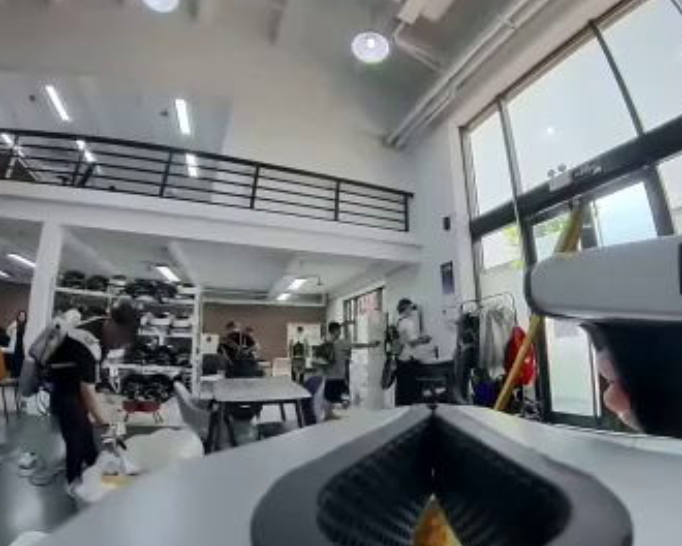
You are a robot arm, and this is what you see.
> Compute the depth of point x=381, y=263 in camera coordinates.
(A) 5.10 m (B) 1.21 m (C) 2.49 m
(A) 5.10 m
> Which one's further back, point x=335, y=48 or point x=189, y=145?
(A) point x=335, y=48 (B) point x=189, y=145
(B) point x=189, y=145
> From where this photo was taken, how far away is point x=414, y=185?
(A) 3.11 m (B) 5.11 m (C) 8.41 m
(B) 5.11 m
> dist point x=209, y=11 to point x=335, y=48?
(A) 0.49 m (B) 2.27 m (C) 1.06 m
(B) 2.27 m
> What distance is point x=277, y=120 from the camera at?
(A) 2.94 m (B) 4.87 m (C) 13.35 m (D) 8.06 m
(B) 4.87 m
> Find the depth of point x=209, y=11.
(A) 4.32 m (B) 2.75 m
(A) 4.32 m
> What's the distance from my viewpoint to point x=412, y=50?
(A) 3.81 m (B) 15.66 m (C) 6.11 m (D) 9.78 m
(A) 3.81 m
